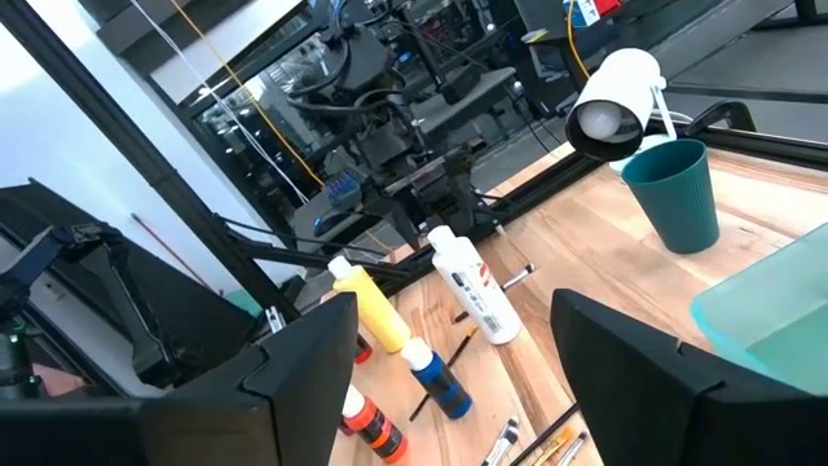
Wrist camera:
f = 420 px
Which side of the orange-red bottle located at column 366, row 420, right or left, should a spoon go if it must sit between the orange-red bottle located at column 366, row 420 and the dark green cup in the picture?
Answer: Right
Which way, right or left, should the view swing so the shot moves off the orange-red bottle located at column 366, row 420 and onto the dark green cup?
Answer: Right
